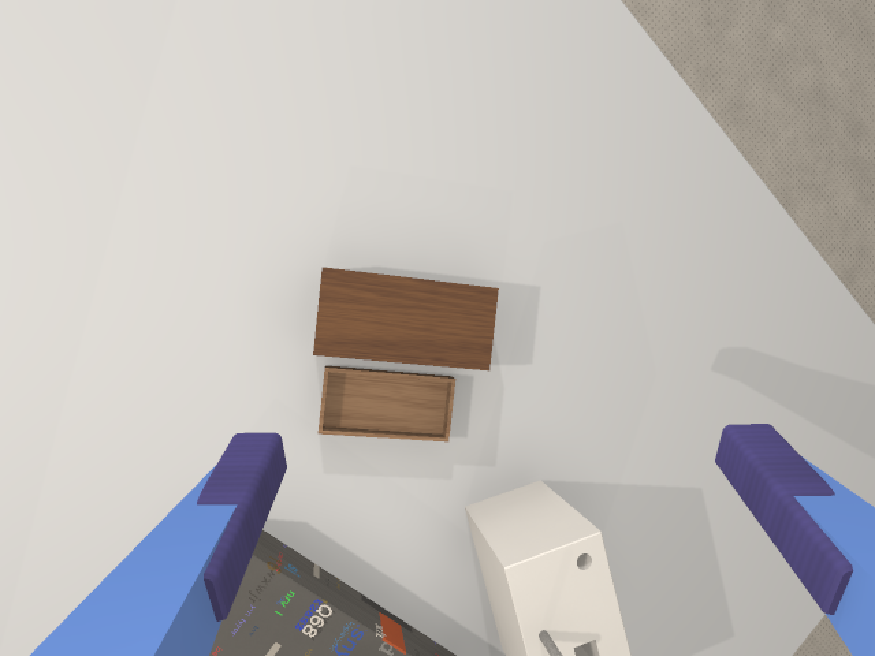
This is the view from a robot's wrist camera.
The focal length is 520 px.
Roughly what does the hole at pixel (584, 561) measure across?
roughly 0.7 centimeters
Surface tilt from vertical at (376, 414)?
roughly 90 deg
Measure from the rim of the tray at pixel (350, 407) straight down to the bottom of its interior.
roughly 0.8 centimeters
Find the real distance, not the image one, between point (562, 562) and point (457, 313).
roughly 11.6 centimeters
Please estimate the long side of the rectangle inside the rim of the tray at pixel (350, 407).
roughly 6.1 centimeters
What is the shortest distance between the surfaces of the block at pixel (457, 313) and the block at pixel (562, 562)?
roughly 7.1 centimeters
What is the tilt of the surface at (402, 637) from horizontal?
roughly 90 deg
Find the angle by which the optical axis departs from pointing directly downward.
roughly 11 deg
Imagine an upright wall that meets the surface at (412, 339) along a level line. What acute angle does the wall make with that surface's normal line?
roughly 0 deg
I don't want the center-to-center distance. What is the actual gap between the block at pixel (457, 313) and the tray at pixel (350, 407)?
roughly 0.7 centimeters
